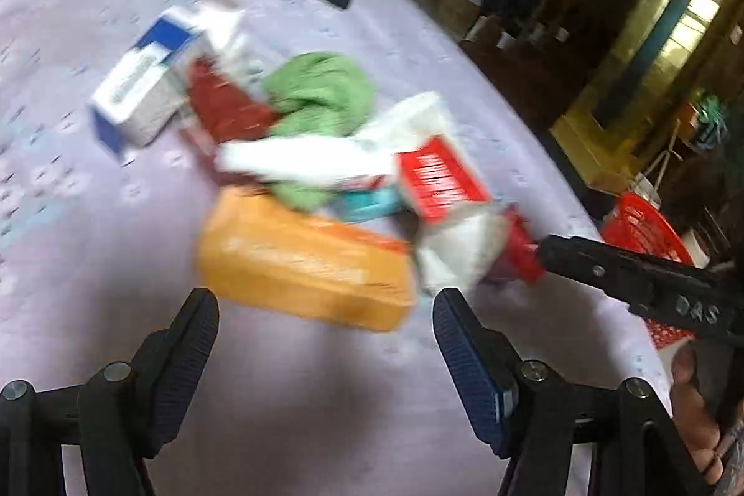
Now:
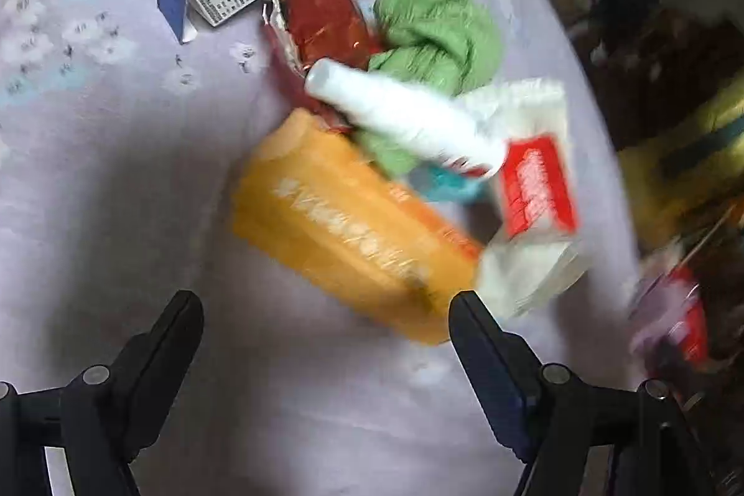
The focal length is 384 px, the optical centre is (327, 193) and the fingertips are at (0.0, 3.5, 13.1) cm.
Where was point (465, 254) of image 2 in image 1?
[392, 251]
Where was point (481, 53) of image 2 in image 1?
[352, 95]
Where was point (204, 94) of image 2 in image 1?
[153, 199]
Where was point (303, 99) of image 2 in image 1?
[225, 178]
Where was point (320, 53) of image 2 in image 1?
[227, 140]
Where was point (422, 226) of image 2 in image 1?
[346, 240]
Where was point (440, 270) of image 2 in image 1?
[375, 269]
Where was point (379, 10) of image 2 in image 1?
[267, 89]
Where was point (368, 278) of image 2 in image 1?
[318, 292]
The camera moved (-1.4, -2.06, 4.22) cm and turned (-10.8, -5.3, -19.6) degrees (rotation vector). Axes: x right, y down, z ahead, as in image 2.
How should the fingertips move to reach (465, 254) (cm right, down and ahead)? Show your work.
In image 1: (392, 251)
Lens distortion: small
Corrected for the turn = (392, 251) rotated by (10.8, 5.3, 19.6) degrees = (416, 204)
Shift in y = 204 - 254 = -50 px
Pixels from centre = 204 - 193 = 11 px
Depth = (focal length * move down - pixels from centre * move ahead) / shift = (384 * (-2.06) - 11 * 4.22) / (-50) = (-791.04 - 46.42) / (-50) = -837.46 / (-50) = 16.7 cm
Right of the camera ≈ 6.4 cm
Down from the camera ≈ 2.8 cm
From the fingertips = (right, down, depth) - fingertips = (6.4, 2.8, 16.7) - (0.0, 3.5, 13.1) = (6.4, -0.7, 3.6) cm
Between the fingers? no
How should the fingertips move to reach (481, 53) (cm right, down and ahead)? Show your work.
In image 1: (352, 95)
Lens distortion: too large to triangulate
Depth by eye ≈ 17.1 cm
Right of the camera ≈ 7.7 cm
Down from the camera ≈ -7.0 cm
From the fingertips = (right, down, depth) - fingertips = (7.7, -7.0, 17.1) - (0.0, 3.5, 13.1) = (7.7, -10.5, 4.0) cm
Between the fingers? no
